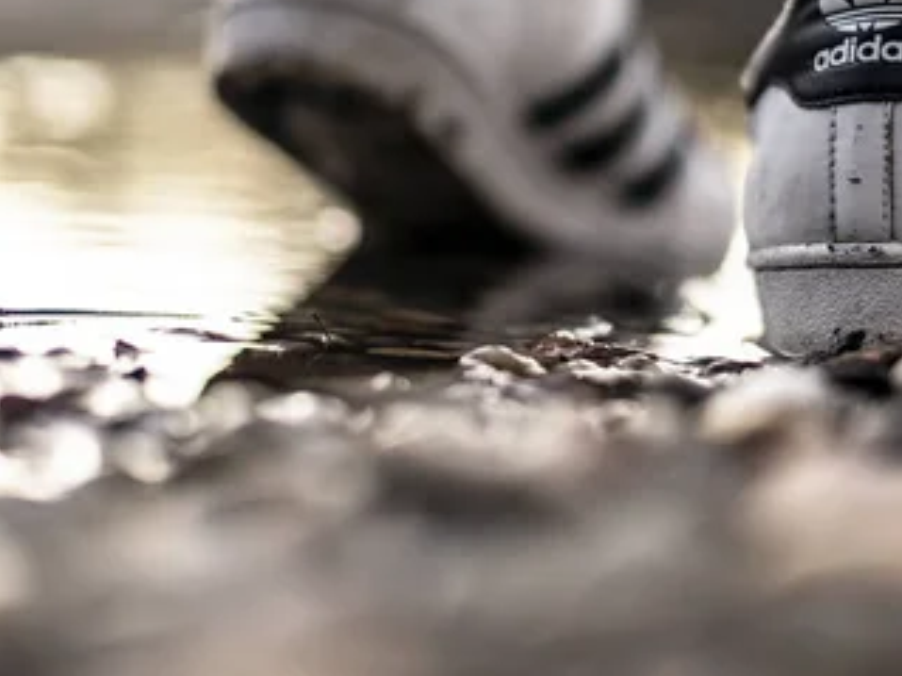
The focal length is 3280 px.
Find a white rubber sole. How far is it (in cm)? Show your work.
Location: (434, 125)
Edge pixels: (219, 29), (705, 272)
Apparent size = sqrt((705 - 219)^2 + (272 - 29)^2) = 543 px
Physical size: about 15.5 cm
Distance from the camera = focal length * physical size / apparent size = 3280 * 15.5 / 543 = 93.6 cm
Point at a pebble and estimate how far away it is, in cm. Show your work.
Location: (764, 408)
Edge pixels: (699, 425), (827, 391)
Apparent size = sqrt((827 - 699)^2 + (425 - 391)^2) = 132 px
Physical size: about 2.3 cm
Distance from the camera = focal length * physical size / apparent size = 3280 * 2.3 / 132 = 57.2 cm
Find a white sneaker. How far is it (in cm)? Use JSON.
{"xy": [451, 49], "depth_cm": 92.3}
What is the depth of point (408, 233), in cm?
99.6
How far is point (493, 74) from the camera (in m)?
0.945
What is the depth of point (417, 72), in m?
0.917
